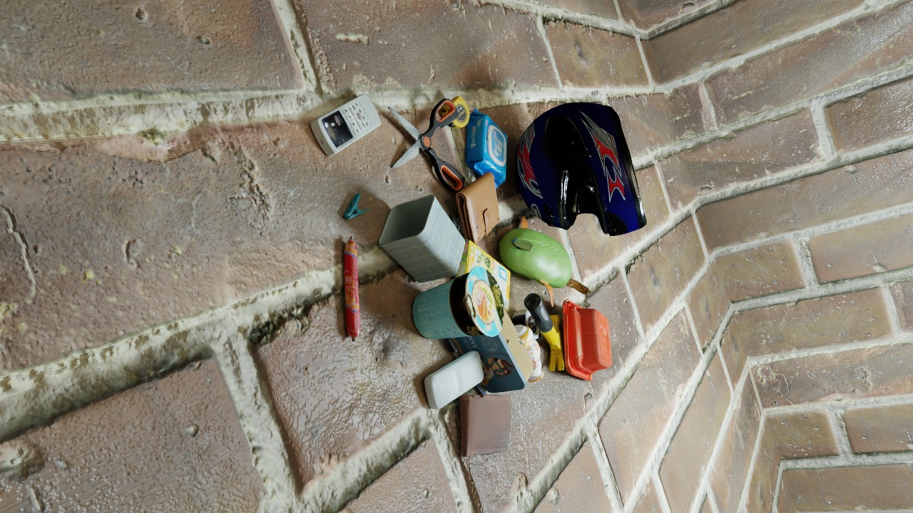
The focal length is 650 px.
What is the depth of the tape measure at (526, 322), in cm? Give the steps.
Opposite edges: (521, 309), (539, 340)
Physical size: about 7.2 cm
Size in pixels = sqrt((539 - 521)^2 + (340 - 309)^2) = 36 px
Depth = focal length * physical size / size in pixels = 650 * 7.2 / 36 = 130.0 cm
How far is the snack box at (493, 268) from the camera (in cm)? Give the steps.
Opposite edges: (467, 241), (508, 309)
Physical size: about 14.9 cm
Size in pixels = sqrt((508 - 467)^2 + (309 - 241)^2) = 79 px
Depth = focal length * physical size / size in pixels = 650 * 14.9 / 79 = 122.6 cm
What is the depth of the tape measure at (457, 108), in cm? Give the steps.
Opposite edges: (447, 100), (463, 127)
Physical size: about 6.2 cm
Size in pixels = sqrt((463 - 447)^2 + (127 - 100)^2) = 31 px
Depth = focal length * physical size / size in pixels = 650 * 6.2 / 31 = 130.0 cm
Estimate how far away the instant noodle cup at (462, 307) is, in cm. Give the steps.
Opposite edges: (412, 305), (501, 305)
Physical size: about 14.3 cm
Size in pixels = 501 - 412 = 89 px
Depth = focal length * physical size / size in pixels = 650 * 14.3 / 89 = 104.4 cm
